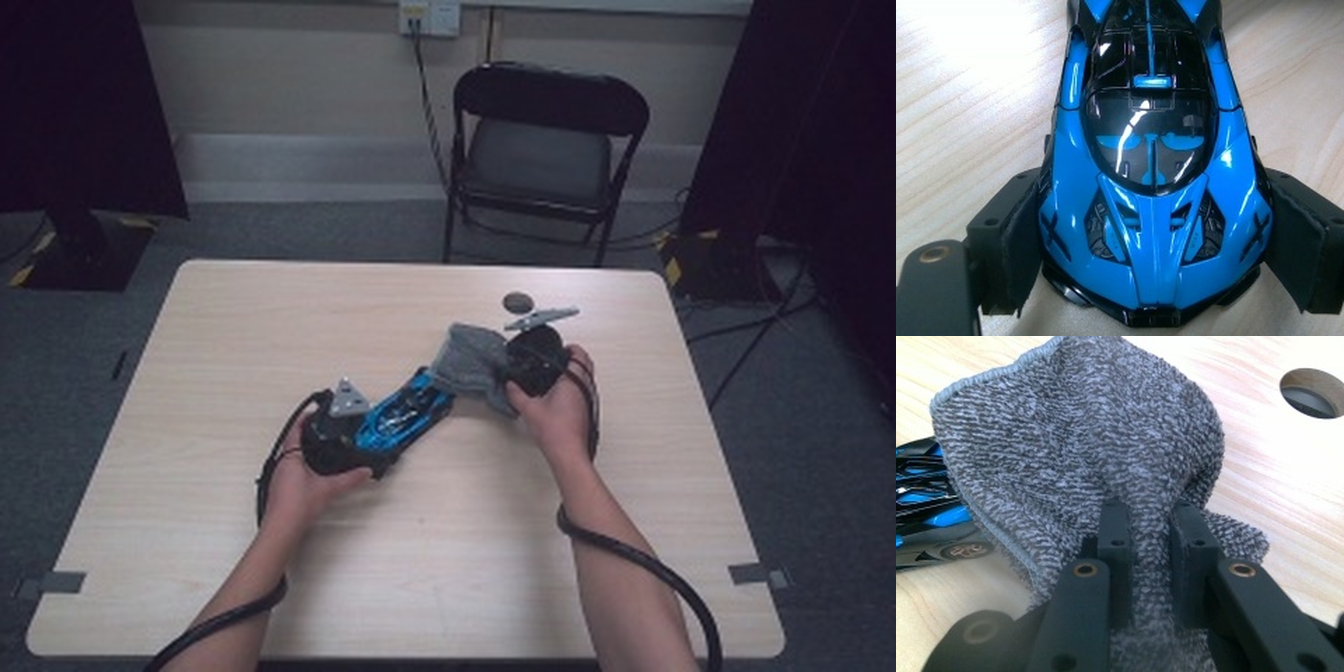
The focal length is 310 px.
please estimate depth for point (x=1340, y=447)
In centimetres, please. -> 19.6
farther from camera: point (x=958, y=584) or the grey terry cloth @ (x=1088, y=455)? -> point (x=958, y=584)
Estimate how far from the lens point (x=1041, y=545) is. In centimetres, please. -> 8.8
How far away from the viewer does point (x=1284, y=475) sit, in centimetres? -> 18.6
